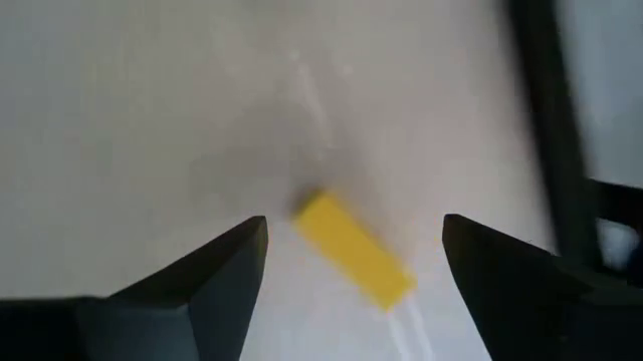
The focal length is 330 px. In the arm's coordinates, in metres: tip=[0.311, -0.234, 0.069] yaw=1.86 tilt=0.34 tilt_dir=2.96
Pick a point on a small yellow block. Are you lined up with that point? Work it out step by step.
Small yellow block: pixel (354, 249)
Going straight down, the gripper lands at: (322, 209)
Gap right in the picture ≈ 0.017 m
Gap up in the picture ≈ -0.022 m
Picture right, in the arm's axes = (cos(yaw), sin(yaw)) = (cos(1.86), sin(1.86)) = (-0.285, 0.958)
Picture up, in the arm's axes = (-sin(yaw), cos(yaw)) = (-0.958, -0.285)
Move = gap right × picture right + gap up × picture up = 0.017 × (-0.285, 0.958) + (-0.022) × (-0.958, -0.285) = (0.016, 0.023) m
New position = tip + move = (0.311, -0.234) + (0.016, 0.023) = (0.327, -0.211) m
Distance to move = √(0.016² + 0.023²) = 0.028 m
Lined up (within 0.02 m)? 0.028 ≥ 0.02, so no
